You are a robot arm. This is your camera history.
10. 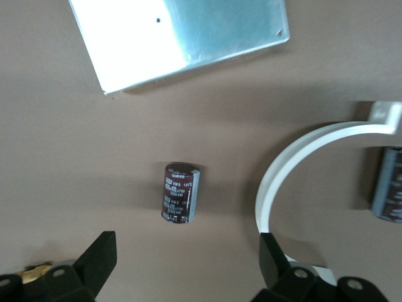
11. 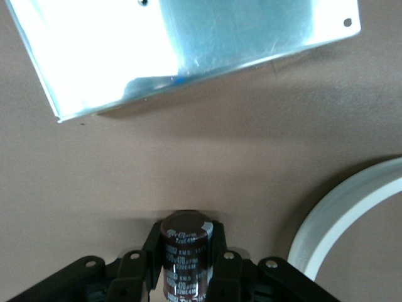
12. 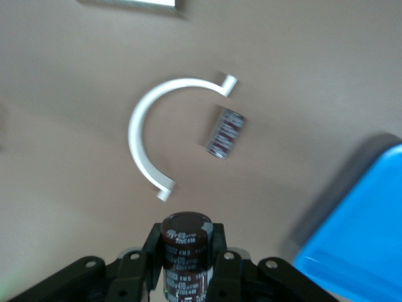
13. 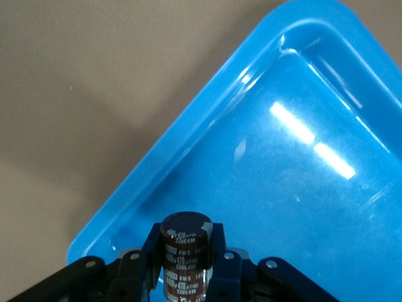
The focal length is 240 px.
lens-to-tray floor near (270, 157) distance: 183 millimeters
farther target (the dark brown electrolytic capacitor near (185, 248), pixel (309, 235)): Pixel (309, 235)
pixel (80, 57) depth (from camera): 166 millimeters
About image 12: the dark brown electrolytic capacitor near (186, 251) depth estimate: 128 millimeters
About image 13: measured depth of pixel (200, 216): 149 millimeters
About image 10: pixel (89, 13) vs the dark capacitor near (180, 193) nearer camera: Pixel (89, 13)
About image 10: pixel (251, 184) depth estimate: 228 millimeters
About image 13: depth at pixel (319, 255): 211 millimeters
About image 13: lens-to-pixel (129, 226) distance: 202 millimeters
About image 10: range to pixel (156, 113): 209 millimeters
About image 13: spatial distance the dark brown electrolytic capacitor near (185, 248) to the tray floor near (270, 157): 94 millimeters
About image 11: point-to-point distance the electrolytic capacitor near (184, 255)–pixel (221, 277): 38 millimeters
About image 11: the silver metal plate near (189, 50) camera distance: 97 millimeters
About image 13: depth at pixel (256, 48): 134 millimeters
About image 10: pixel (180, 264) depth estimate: 254 millimeters
